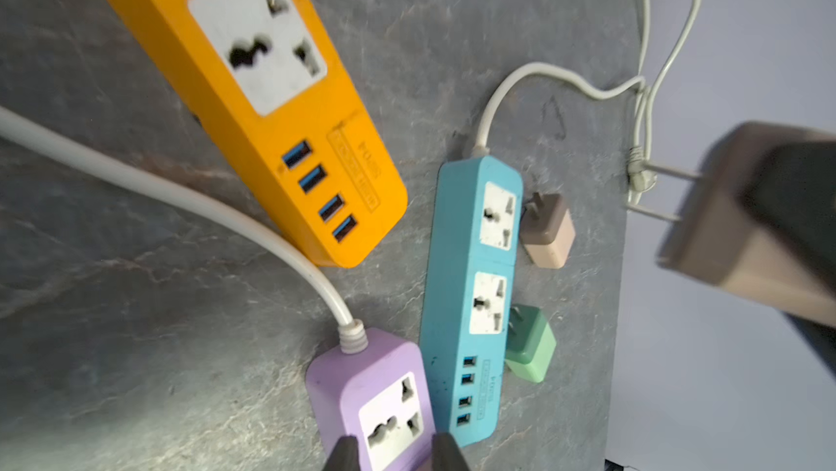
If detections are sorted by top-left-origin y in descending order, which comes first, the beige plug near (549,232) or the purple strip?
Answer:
the purple strip
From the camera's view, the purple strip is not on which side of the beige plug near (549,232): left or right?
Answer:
right
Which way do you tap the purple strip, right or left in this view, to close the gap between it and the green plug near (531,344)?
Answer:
right
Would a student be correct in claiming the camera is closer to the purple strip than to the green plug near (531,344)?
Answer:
yes
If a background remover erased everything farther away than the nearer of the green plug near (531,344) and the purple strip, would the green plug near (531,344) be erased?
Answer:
yes
